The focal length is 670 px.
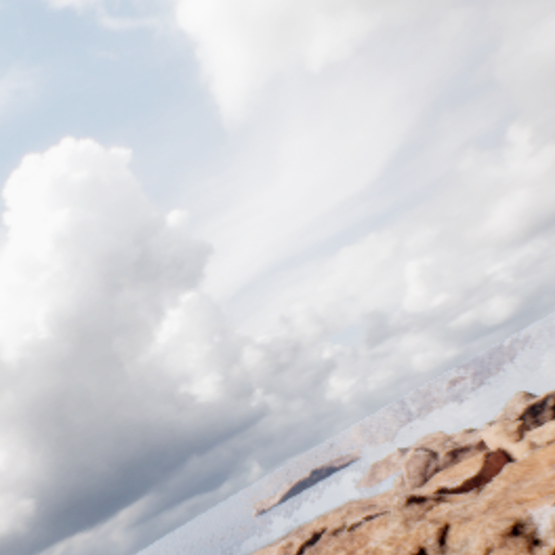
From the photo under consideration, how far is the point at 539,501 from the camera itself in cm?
5233

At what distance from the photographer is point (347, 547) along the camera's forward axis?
74685 mm

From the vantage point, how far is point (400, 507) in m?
76.0

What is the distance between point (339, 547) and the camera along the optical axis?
75.5 meters

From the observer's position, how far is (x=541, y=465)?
6432 centimetres

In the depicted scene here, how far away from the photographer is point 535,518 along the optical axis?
50112 mm

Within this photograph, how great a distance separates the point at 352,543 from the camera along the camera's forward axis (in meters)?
75.5

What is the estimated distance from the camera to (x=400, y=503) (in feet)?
250
